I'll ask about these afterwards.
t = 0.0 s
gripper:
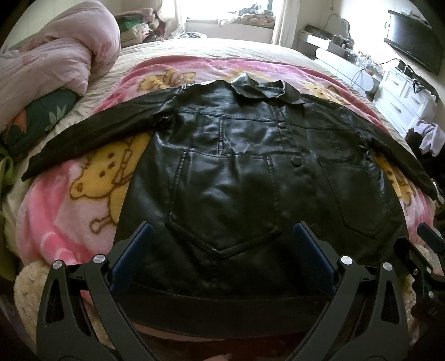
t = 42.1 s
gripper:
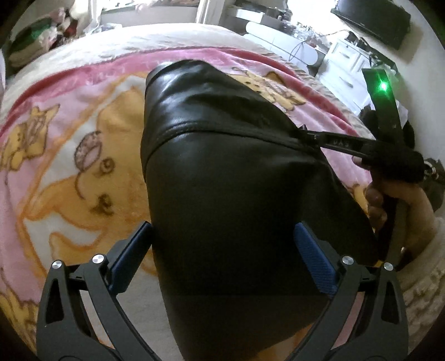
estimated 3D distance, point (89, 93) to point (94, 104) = 65 millimeters
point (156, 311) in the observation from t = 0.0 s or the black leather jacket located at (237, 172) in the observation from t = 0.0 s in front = Point (156, 311) in the observation from t = 0.0 s
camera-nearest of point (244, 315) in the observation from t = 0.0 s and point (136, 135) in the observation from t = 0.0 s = Point (244, 315) in the observation from t = 0.0 s
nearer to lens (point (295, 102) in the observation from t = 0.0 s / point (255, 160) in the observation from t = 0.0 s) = Point (255, 160) in the observation from t = 0.0 s
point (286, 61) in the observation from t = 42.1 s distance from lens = 665 millimeters
